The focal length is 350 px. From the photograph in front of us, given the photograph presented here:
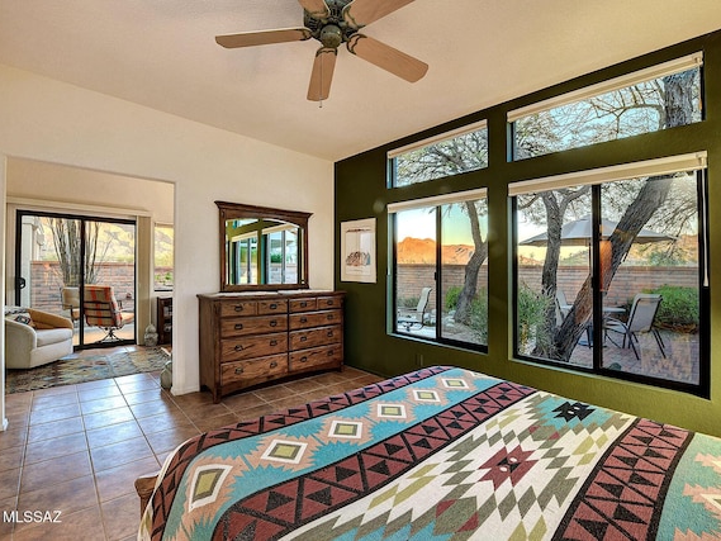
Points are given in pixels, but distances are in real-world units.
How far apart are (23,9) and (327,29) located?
6.03 ft

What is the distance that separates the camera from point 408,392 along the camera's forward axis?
1849mm

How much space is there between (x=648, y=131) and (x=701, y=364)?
62.7 inches

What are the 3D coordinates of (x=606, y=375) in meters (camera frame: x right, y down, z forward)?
(1.85, 0.79, 2.68)

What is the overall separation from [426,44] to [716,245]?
87.6 inches

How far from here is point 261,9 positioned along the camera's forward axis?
206 cm

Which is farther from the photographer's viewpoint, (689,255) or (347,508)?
(689,255)

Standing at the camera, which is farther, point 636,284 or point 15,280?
point 15,280

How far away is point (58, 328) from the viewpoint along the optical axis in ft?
15.6

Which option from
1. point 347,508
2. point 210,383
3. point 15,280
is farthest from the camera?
point 15,280

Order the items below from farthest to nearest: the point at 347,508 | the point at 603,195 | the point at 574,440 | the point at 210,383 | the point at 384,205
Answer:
the point at 384,205 → the point at 210,383 → the point at 603,195 → the point at 574,440 → the point at 347,508

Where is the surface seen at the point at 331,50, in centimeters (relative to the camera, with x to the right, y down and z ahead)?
(-17, -128, 205)

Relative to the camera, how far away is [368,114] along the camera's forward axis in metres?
3.43

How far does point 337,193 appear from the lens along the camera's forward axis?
491 cm

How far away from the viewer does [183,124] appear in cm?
360

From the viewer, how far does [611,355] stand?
2.68 m

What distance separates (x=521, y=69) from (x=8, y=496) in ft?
14.1

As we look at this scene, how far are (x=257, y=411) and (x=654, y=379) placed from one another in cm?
314

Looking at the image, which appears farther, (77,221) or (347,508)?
(77,221)

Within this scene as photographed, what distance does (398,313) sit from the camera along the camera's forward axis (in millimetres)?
4227

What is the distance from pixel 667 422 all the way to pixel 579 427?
1.48m

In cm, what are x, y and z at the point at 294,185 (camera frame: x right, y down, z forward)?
(-85, -109, 452)

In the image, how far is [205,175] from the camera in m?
3.79
